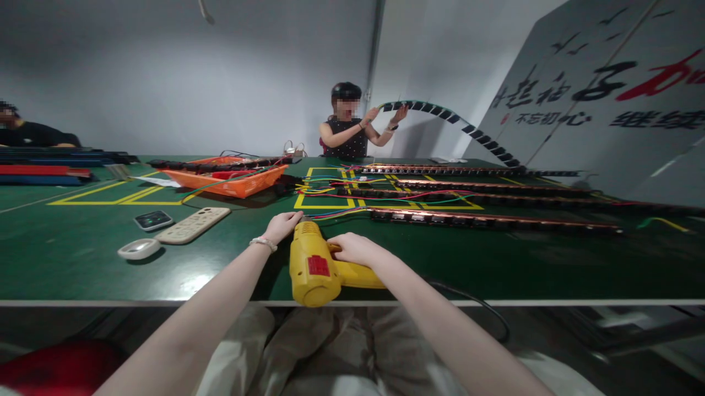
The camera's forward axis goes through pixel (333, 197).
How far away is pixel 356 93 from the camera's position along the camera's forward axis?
111.6 centimetres

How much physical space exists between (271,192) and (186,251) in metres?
0.355

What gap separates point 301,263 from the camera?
0.267m

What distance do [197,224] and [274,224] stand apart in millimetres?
210

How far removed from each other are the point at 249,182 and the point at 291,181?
161 mm

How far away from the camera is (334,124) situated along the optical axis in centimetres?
127.6

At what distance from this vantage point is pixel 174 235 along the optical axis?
1.300 feet

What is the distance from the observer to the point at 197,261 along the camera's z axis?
1.103ft

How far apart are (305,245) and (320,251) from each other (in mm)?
30

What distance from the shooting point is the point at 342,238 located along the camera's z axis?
33.6 cm

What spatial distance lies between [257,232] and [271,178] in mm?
335

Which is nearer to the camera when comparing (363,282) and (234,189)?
(363,282)

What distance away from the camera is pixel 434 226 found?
18.77 inches

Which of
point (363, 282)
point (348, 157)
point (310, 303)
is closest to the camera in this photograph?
point (310, 303)

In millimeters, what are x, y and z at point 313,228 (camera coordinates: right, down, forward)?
(-42, 85, 371)

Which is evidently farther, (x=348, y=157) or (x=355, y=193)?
(x=348, y=157)

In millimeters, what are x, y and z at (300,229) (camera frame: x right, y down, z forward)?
(-69, 87, 370)

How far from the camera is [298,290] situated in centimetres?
23.5

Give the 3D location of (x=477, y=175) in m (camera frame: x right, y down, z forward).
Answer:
(0.724, -0.151, 0.891)

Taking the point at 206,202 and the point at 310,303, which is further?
the point at 206,202

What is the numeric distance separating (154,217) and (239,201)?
0.671 feet

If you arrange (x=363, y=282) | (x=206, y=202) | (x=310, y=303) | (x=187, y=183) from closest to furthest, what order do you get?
1. (x=310, y=303)
2. (x=363, y=282)
3. (x=206, y=202)
4. (x=187, y=183)

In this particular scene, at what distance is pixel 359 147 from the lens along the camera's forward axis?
1340mm
